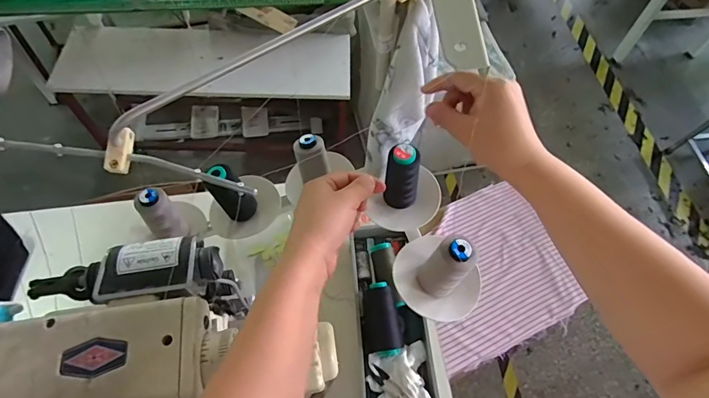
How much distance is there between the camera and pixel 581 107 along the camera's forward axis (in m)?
1.922

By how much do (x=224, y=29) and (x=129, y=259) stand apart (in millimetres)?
1174

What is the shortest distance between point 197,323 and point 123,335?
6.6cm

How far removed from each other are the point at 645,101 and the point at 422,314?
199.0 centimetres

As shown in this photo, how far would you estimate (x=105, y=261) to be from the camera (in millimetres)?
467

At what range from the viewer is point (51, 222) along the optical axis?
29.80 inches

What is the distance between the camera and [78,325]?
0.398 metres

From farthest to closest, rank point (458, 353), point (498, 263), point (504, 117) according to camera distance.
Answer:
point (498, 263) > point (458, 353) > point (504, 117)

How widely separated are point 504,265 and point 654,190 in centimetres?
104.4

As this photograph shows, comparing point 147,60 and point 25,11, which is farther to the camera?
point 147,60

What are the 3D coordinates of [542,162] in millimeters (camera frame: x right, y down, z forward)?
(166, -33, 374)

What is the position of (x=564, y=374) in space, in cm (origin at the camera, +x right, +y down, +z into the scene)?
(70.0, 58.3, 140.6)

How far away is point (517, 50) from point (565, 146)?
58.4cm

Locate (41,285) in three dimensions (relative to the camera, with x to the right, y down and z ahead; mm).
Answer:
(-353, 98, 477)

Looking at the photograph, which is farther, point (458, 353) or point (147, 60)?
point (147, 60)

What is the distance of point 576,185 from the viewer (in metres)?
0.366

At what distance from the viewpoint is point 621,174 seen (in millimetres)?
1784

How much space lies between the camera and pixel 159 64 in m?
1.438

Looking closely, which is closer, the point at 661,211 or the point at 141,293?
the point at 141,293

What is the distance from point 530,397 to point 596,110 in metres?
1.291

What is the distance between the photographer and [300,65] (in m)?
1.409

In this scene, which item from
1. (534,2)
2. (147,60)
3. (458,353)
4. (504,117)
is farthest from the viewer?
(534,2)

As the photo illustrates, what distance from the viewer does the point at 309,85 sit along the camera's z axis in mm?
1433
